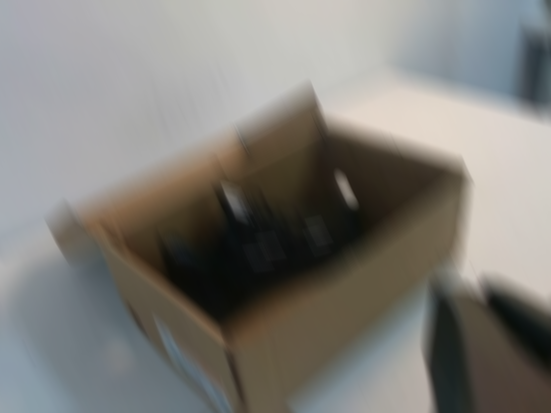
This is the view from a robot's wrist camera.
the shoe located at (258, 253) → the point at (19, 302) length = 12.2 in
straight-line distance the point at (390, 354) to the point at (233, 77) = 21.0 in
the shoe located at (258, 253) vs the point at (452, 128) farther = the point at (452, 128)
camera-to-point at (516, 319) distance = 3.7 in
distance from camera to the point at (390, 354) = 20.0 in
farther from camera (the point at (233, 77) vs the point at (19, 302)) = the point at (233, 77)
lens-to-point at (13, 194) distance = 28.5 in
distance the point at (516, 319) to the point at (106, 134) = 29.4 in
